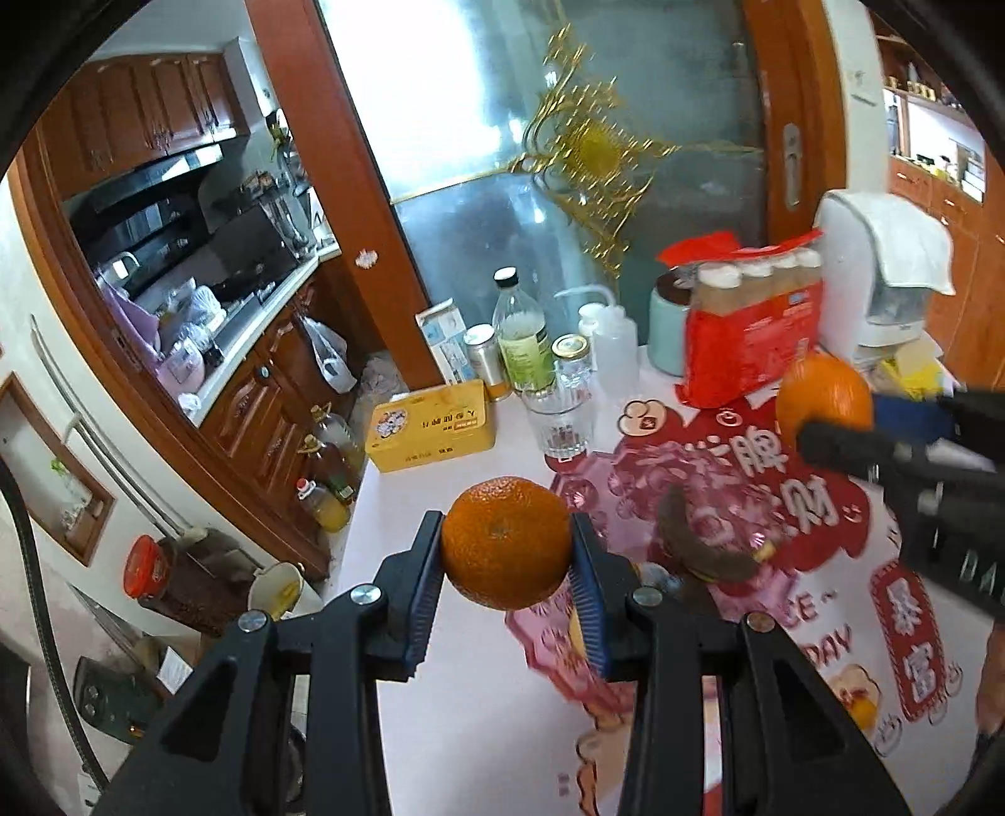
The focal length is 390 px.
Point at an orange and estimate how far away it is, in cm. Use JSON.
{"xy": [507, 533], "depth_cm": 9.9}
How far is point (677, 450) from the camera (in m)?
0.39
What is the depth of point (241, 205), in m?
1.48
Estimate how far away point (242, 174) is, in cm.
141.0
